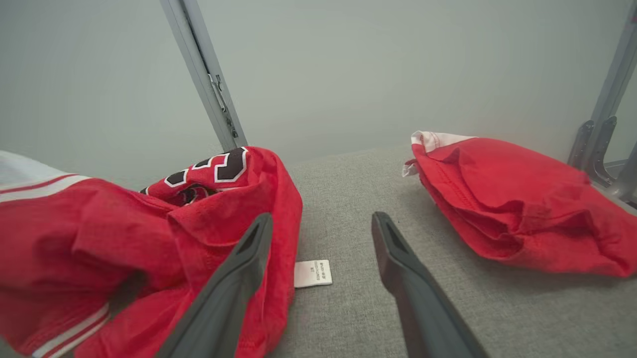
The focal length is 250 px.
The spot at pixel (150, 203) — depth (centimetres)? Number only.

20.0

Quick one: depth of the spot at pixel (224, 103) (centimetres)? Number only.

64.4

I'm trying to figure out how much farther back the spot at pixel (384, 117) is than the spot at pixel (355, 198). Any idea (centimetres)? Number only.

37.4

Quick one: the spot at pixel (70, 168) nearer the lens than the spot at pixel (334, 327)?

nope

Depth reading at the spot at pixel (218, 208) (centimetres)? Number only.

16.1

Determine the distance from the spot at pixel (70, 168) to the spot at pixel (384, 117). (Unit: centimetres) Number only.

94.1

